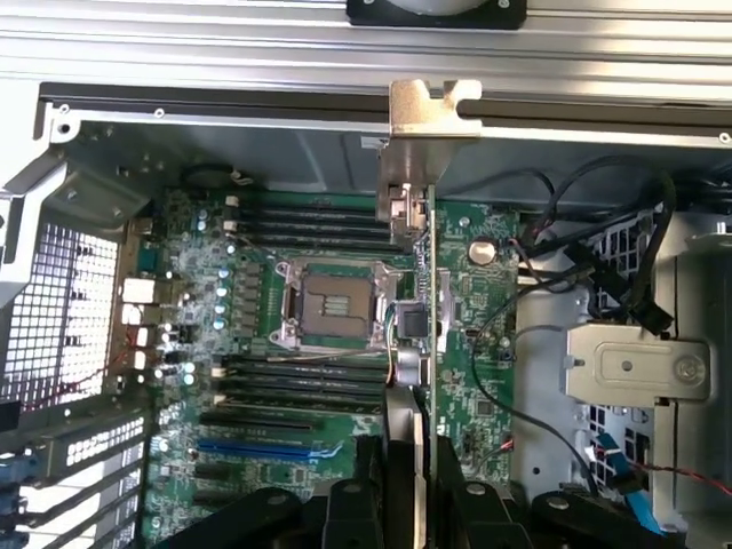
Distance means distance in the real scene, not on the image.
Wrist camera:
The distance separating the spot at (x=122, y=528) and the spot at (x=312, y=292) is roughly 8.9 inches.
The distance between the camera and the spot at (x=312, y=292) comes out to 14.3 inches.
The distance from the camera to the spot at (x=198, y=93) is 8.8 inches.
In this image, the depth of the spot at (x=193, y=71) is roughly 16.2 inches.
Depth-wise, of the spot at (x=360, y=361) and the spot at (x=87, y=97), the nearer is the spot at (x=87, y=97).
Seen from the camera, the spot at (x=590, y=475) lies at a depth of 12.9 inches.
